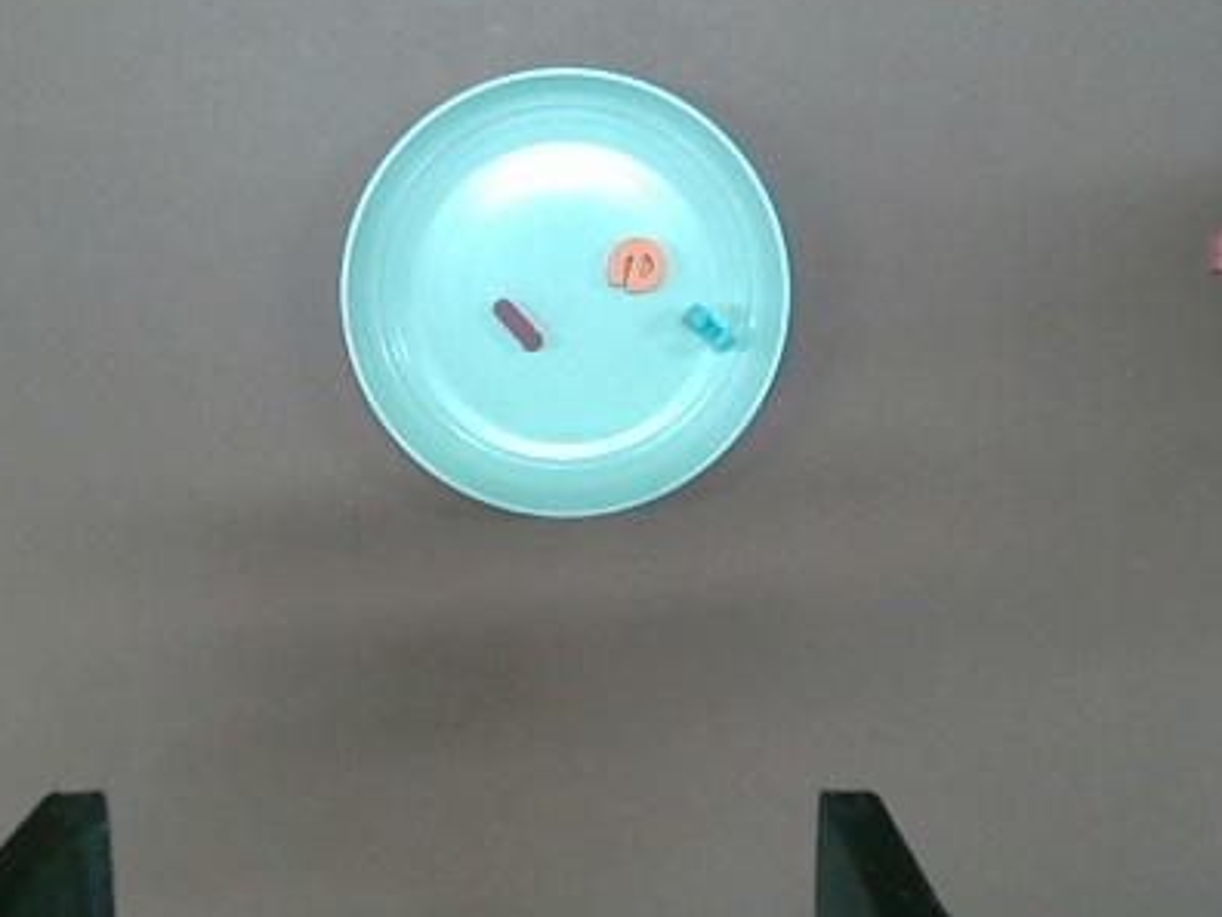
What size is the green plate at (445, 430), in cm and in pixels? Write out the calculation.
Real size: about 19.7 cm
Opposite edges: (340, 293), (791, 293)
Size in pixels = 791 - 340 = 451 px
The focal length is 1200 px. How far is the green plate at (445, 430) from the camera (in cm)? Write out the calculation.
Distance from the camera = focal length * real size / size in pixels = 1200 * 19.7 / 451 = 52.4 cm
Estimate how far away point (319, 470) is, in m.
0.558
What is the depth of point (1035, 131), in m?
0.544
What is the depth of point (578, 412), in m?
0.548
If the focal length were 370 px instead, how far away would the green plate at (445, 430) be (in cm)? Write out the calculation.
Distance from the camera = focal length * real size / size in pixels = 370 * 19.7 / 451 = 16.2 cm
